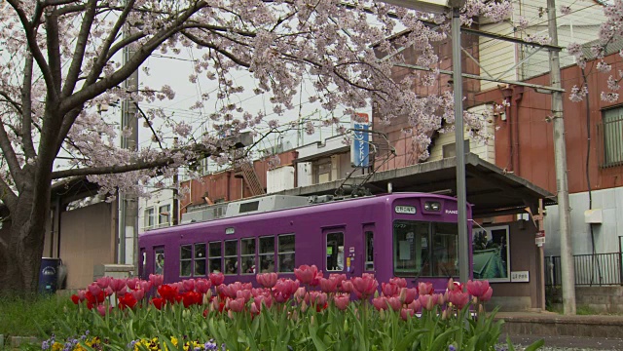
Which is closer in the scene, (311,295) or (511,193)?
(311,295)

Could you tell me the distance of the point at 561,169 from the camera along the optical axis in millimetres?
21031

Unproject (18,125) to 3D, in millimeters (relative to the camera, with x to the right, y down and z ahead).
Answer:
(-6736, -1151, 18484)

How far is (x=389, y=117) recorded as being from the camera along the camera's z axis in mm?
15516

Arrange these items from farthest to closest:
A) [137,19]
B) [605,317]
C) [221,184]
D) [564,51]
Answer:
[221,184], [564,51], [605,317], [137,19]

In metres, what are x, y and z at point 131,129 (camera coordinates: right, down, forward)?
(-4.24, -1.09, 19.02)

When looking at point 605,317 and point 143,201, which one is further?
point 143,201

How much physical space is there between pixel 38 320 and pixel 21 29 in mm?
8881

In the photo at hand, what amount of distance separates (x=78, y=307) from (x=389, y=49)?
8.17 meters

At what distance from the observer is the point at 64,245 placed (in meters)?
34.5

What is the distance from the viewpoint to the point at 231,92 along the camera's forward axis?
15859 mm

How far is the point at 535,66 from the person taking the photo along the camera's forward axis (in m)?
28.0

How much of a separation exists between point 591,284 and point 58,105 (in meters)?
15.8

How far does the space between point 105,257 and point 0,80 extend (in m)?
13.6

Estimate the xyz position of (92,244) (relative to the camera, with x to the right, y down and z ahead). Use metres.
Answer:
(-8.54, 2.68, 31.47)

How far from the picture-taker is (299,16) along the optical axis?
1242cm

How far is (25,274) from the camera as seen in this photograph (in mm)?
13477

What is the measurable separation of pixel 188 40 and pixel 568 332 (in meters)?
10.6

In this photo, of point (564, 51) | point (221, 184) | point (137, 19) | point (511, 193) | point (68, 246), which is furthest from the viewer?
point (221, 184)

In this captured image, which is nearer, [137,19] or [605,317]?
[137,19]

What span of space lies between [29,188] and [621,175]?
1610cm

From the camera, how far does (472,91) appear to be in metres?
28.5

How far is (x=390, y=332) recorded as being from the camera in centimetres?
536
